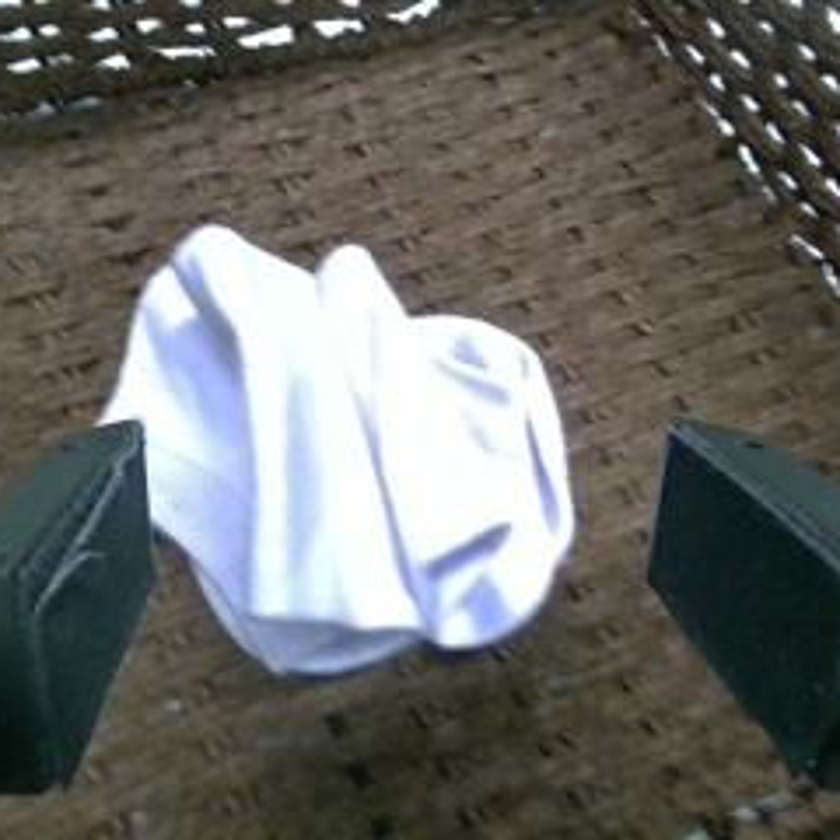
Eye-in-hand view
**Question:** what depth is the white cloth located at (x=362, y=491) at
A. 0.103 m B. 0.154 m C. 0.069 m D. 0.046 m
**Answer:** B. 0.154 m

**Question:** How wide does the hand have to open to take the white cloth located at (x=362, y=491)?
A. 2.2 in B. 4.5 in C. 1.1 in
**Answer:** B. 4.5 in

